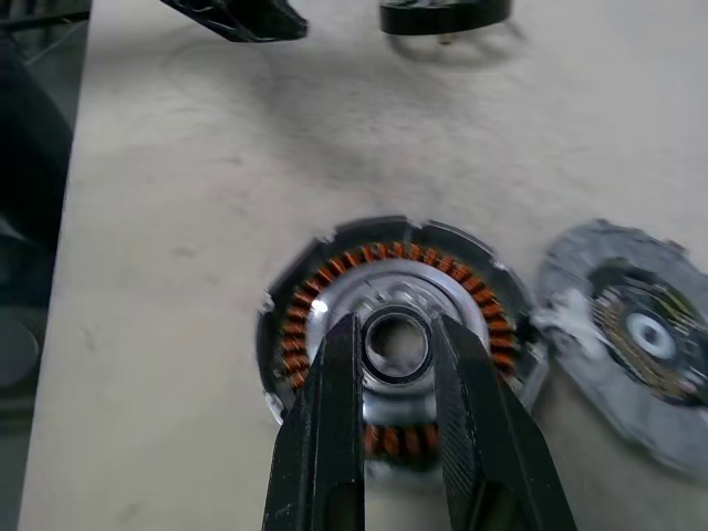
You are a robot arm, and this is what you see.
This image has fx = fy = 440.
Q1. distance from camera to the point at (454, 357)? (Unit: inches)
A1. 3.2 in.

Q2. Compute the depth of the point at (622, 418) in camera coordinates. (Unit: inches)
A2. 4.9 in.

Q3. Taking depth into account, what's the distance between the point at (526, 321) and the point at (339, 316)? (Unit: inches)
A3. 2.4 in.

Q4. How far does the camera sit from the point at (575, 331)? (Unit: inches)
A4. 5.4 in.

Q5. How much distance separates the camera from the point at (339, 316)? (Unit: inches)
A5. 5.7 in.

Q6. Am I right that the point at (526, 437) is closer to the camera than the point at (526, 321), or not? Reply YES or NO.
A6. YES.

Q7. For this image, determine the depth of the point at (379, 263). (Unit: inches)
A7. 6.2 in.

